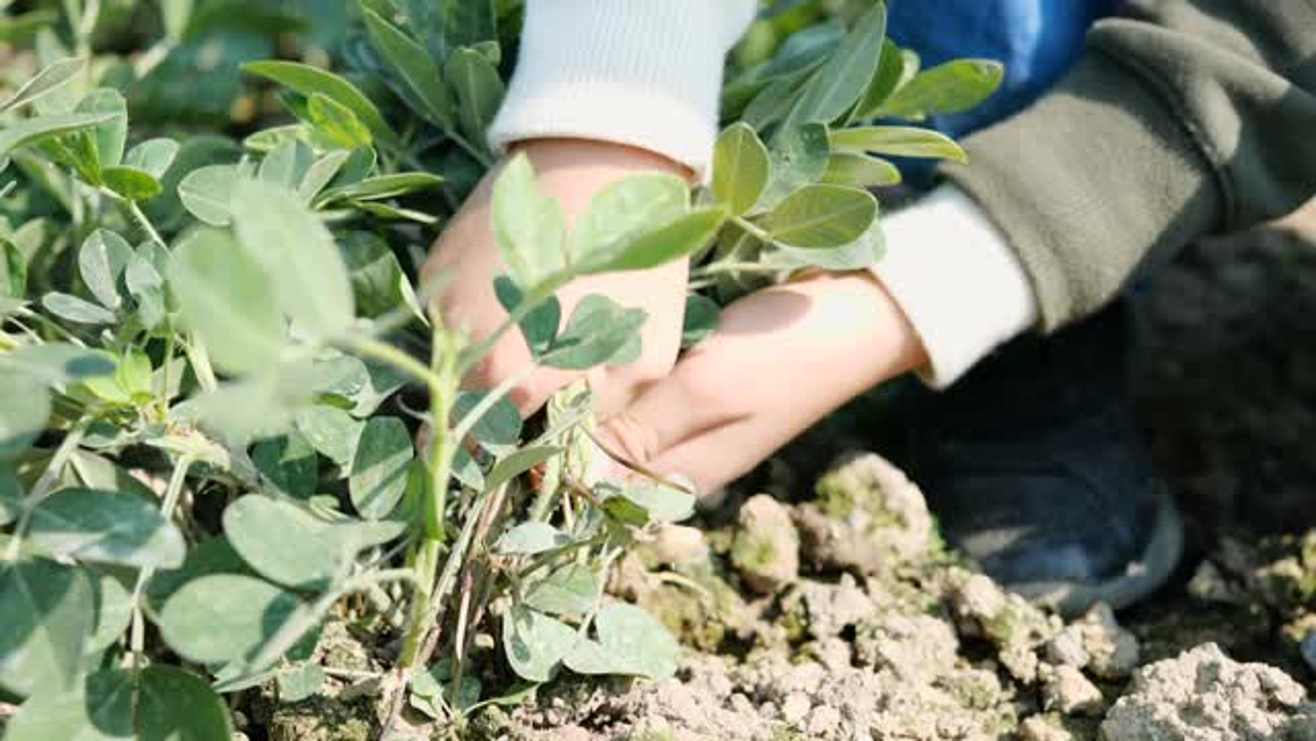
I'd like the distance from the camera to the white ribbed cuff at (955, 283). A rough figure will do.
88cm
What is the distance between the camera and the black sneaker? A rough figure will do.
97cm
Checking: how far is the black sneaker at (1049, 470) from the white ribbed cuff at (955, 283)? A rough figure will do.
13cm
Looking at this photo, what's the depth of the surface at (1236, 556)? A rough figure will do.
92cm
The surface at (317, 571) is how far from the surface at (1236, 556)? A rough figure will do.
41cm
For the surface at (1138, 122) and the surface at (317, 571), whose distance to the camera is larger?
The surface at (1138, 122)
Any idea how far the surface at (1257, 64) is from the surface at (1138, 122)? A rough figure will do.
5cm
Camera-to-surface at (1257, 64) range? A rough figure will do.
90cm
